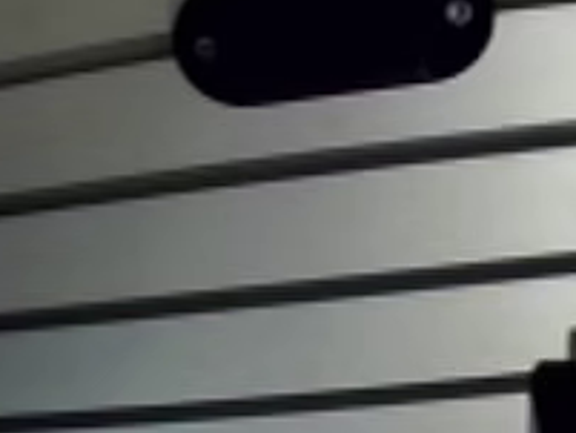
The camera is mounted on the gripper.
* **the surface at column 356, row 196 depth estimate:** 384 millimetres.
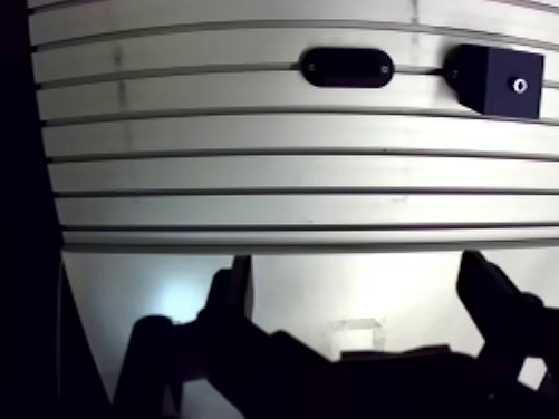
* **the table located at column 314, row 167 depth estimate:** 510 millimetres.
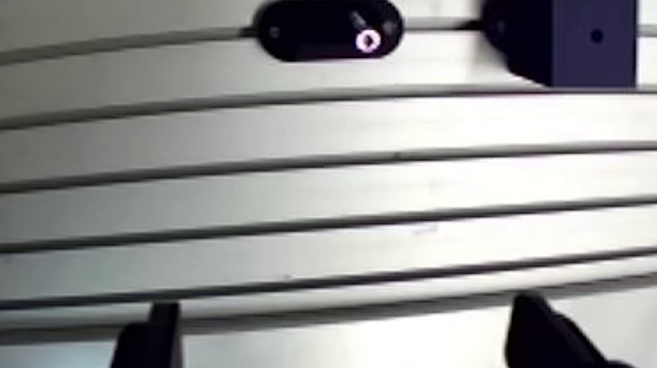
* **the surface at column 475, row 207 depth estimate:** 547 millimetres.
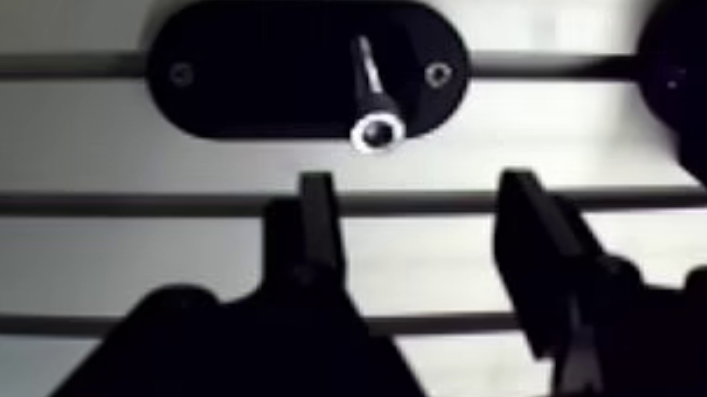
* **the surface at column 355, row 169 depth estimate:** 309 millimetres.
